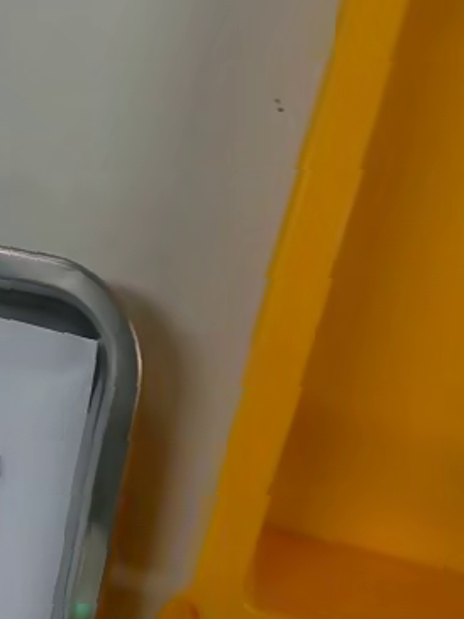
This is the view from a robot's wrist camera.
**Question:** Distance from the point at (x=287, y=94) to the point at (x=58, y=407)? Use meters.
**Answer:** 0.146

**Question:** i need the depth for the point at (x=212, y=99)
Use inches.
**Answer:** 10.1

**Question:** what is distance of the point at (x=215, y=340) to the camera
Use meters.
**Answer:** 0.259

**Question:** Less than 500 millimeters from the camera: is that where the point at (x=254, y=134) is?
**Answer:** Yes.

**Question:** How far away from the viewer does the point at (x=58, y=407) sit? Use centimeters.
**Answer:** 25.8

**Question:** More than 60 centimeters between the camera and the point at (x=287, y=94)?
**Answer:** No.

